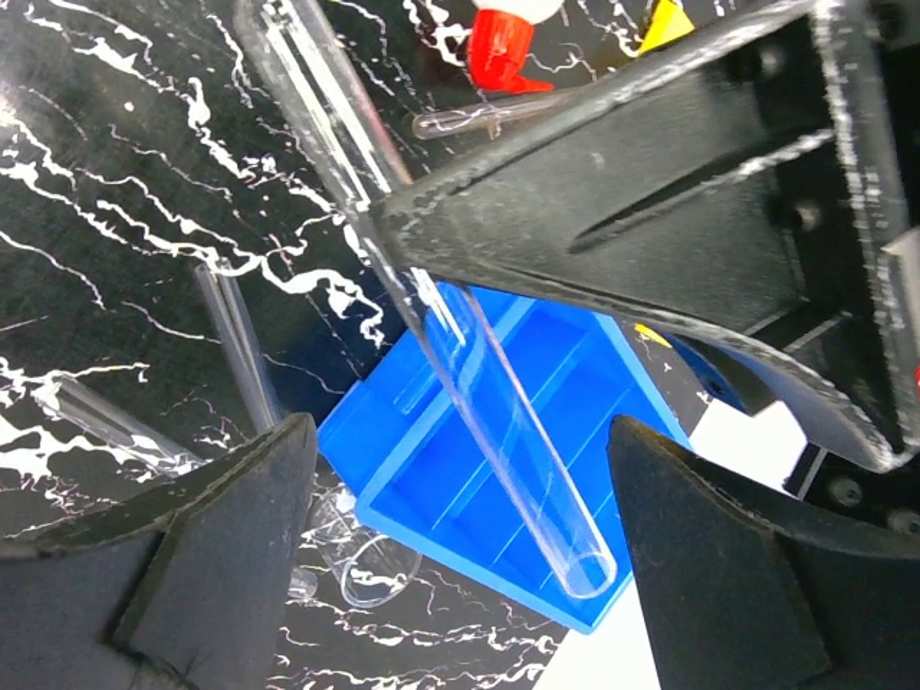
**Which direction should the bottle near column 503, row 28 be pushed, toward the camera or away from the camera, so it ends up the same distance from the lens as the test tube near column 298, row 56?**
Toward the camera

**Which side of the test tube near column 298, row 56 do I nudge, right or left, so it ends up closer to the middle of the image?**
Left

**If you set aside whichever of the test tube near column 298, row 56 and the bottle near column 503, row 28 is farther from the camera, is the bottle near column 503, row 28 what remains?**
No

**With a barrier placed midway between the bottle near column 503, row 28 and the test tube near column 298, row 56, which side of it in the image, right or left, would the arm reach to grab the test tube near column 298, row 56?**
Left

